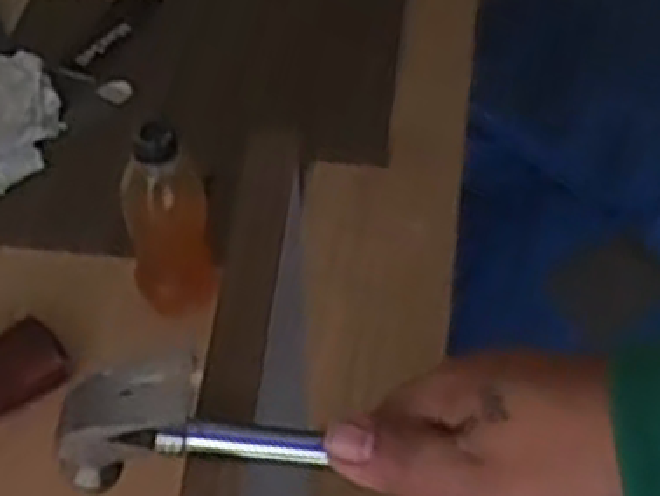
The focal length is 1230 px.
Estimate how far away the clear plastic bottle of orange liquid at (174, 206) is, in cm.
86.8
